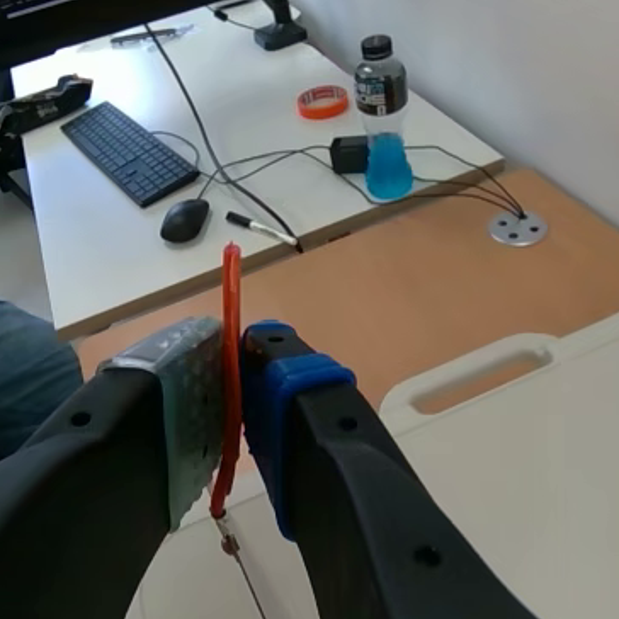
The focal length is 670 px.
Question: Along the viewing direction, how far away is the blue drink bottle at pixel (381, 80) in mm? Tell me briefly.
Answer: 839 millimetres from the camera.

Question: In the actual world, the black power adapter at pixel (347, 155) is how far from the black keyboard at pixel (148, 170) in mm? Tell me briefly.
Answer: I get 340 millimetres.

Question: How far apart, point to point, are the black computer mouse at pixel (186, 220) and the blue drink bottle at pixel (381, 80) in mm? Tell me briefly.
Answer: About 338 millimetres, straight-line.

